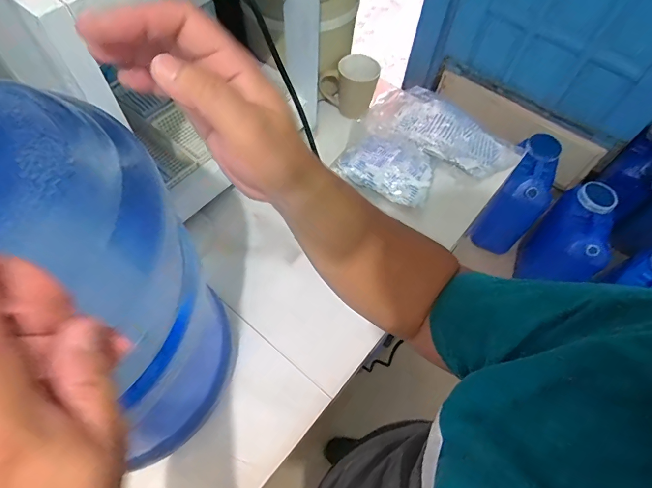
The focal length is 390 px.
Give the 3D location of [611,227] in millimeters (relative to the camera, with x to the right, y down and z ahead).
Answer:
(1021, -59, 1385)

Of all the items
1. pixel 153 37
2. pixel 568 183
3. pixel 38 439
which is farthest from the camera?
pixel 568 183

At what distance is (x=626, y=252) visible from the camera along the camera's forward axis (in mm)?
1430

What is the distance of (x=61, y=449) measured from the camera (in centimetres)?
16.9

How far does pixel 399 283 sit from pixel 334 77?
524 millimetres

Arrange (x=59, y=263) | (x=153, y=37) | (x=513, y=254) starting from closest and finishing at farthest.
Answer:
(x=153, y=37)
(x=59, y=263)
(x=513, y=254)

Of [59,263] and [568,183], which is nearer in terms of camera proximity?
[59,263]

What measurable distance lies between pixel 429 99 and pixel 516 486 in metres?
0.735

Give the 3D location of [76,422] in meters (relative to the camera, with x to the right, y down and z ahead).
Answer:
(-0.116, 0.083, 0.180)

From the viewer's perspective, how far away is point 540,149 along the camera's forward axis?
140.1 cm

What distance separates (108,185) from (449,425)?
30.9cm

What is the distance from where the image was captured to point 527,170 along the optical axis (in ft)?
4.525

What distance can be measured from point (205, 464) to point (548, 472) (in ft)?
1.299

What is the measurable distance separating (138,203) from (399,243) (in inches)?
8.05

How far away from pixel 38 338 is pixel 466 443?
0.266 metres

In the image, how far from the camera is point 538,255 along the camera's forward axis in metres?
1.603

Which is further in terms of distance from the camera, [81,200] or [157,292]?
[157,292]

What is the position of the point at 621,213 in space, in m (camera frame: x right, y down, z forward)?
(1.037, -0.108, 1.360)

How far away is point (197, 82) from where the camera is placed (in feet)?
0.681

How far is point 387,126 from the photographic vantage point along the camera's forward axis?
2.510ft

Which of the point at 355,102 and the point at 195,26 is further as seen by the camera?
the point at 355,102

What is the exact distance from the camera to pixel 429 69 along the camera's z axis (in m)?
2.131

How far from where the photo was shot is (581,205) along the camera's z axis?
135.7 cm
